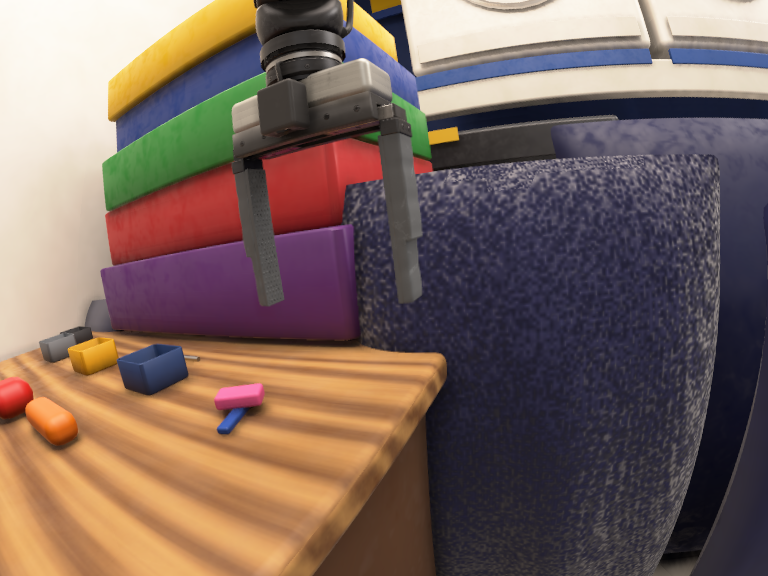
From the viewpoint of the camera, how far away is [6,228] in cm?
70.8

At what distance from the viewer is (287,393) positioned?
0.410m

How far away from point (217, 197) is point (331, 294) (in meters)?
0.299

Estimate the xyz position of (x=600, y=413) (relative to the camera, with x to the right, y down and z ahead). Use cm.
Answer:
(26.3, 15.2, 40.8)

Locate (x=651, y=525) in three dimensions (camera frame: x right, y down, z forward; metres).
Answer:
(0.408, 0.362, 0.419)

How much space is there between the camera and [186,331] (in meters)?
0.690

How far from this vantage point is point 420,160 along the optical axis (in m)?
0.910

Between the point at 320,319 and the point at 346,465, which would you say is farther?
the point at 320,319

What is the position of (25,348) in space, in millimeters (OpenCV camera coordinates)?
(-1000, 169, 755)

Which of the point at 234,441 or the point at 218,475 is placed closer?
the point at 218,475

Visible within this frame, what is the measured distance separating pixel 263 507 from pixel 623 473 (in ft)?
1.484

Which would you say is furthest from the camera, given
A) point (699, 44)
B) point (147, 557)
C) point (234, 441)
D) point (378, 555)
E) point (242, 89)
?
point (699, 44)

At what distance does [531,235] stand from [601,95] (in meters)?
1.566

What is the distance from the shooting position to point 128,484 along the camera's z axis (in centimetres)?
24.2

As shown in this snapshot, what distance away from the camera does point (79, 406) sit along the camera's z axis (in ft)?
1.296

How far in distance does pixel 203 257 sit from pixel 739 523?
95.8 cm

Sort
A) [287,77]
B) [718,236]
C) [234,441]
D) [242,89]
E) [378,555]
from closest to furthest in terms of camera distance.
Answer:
[287,77]
[234,441]
[378,555]
[718,236]
[242,89]

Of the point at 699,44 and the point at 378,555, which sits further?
the point at 699,44

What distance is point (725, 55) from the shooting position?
3.644ft

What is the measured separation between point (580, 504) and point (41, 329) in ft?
4.295

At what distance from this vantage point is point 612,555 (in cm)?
44.0

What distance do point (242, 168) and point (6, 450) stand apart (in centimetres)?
42.2

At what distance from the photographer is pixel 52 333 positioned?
2.763 ft
